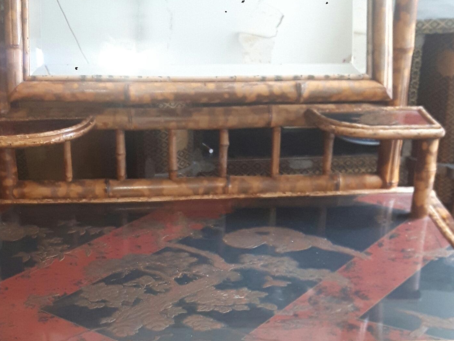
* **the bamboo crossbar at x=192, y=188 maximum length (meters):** 0.538
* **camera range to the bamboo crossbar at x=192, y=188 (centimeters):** 162.8
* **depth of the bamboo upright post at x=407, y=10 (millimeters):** 1571
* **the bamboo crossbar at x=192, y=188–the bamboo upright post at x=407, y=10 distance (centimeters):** 39.0
